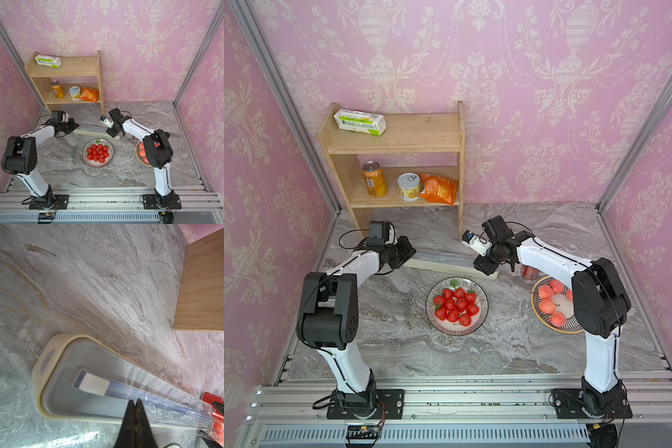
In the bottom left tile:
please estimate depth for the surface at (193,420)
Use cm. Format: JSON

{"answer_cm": 20.1}

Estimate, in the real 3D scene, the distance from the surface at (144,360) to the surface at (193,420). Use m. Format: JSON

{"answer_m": 0.133}

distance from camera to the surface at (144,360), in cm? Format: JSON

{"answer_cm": 21.3}

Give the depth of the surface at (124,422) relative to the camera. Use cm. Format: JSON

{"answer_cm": 7.2}

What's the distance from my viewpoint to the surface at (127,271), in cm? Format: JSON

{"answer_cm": 18.3}

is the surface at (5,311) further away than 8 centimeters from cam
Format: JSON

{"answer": true}

